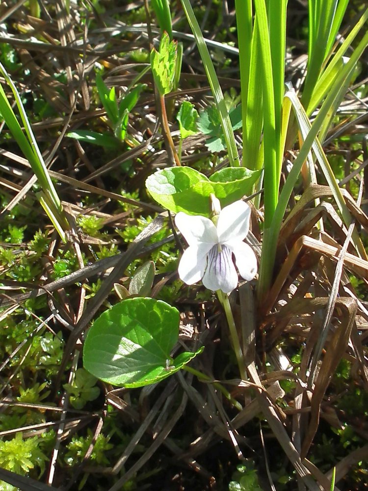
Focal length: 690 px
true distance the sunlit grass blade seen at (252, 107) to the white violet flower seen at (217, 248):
5 cm.
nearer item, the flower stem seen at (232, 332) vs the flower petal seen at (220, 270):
The flower petal.
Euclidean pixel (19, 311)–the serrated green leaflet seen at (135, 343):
5 cm.
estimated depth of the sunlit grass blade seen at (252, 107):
19 cm.
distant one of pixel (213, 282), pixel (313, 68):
Pixel (313, 68).
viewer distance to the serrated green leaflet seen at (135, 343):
18 cm.
